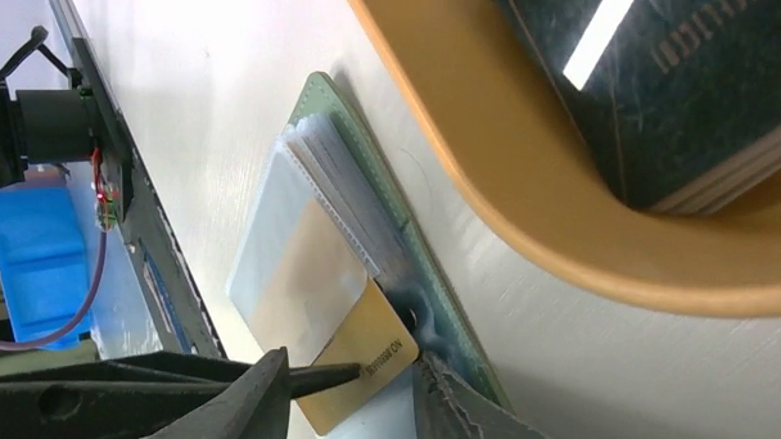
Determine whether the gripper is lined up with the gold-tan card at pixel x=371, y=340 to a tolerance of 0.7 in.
Yep.
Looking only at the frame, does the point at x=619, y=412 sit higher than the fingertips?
Nope.
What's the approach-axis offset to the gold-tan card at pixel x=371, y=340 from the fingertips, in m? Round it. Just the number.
0.01
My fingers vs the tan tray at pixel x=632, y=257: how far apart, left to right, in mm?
right: 32
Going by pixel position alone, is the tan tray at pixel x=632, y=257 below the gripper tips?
Nope.
